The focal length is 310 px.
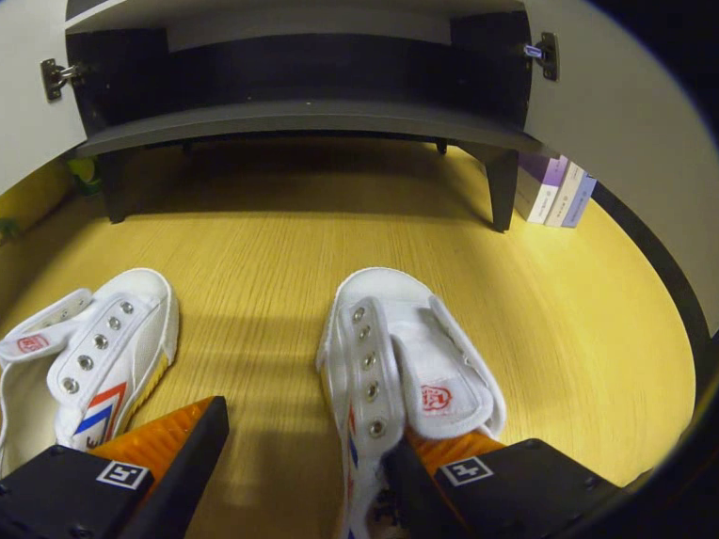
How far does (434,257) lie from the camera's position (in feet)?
0.960

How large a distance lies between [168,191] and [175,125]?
0.642 feet

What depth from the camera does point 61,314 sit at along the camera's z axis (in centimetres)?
11.5

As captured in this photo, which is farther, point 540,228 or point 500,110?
point 540,228

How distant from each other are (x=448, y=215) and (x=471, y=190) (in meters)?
0.108

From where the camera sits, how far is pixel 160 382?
165 millimetres

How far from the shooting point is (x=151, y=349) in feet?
0.501

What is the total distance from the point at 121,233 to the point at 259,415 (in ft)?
1.001

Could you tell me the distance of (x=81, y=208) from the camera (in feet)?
1.053

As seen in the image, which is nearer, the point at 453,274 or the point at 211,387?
the point at 211,387

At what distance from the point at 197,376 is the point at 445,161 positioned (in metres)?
0.527

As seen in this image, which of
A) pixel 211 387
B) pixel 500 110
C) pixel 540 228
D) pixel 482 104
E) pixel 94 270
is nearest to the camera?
pixel 211 387

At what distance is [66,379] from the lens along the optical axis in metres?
0.082

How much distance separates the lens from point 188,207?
33.0cm

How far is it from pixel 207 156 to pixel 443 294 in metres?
0.481

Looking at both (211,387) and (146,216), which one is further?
(146,216)

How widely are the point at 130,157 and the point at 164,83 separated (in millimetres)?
218

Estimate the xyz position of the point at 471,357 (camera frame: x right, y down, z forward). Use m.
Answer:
(0.059, 0.049, 0.138)

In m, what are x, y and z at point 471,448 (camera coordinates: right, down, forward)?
(0.049, 0.077, 0.091)

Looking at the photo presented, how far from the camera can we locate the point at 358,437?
109mm

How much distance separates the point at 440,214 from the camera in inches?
14.03

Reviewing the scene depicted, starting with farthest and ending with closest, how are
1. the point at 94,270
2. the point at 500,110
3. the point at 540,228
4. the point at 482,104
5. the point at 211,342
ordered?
the point at 540,228 → the point at 482,104 → the point at 500,110 → the point at 94,270 → the point at 211,342

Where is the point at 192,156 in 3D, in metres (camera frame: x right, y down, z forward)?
(-0.307, -0.251, 0.467)
